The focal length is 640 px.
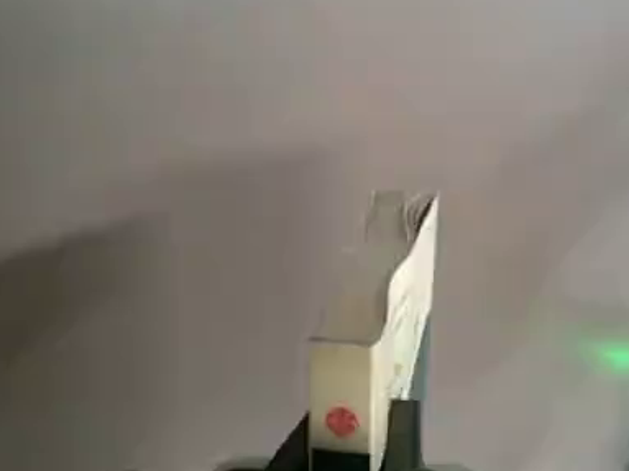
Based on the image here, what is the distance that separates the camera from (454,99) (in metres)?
0.468

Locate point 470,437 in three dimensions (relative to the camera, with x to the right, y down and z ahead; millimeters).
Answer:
(151, 195, 604)

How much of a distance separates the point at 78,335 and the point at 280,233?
123 millimetres

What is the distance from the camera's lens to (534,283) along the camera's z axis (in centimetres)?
63.7

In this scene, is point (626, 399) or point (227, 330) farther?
point (626, 399)

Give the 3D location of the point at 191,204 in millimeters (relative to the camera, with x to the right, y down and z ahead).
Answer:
(-61, -16, 331)

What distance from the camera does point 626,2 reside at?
660 millimetres

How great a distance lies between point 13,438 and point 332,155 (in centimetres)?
22.0

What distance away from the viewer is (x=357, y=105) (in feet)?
1.309

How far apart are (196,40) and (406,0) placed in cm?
16.2

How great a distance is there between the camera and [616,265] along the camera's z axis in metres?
0.807

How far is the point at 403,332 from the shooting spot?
137mm

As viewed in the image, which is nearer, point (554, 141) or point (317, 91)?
point (317, 91)

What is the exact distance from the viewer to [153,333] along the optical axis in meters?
0.332

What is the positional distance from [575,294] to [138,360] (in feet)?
1.826

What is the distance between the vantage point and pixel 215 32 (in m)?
0.319

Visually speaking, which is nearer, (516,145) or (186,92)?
(186,92)
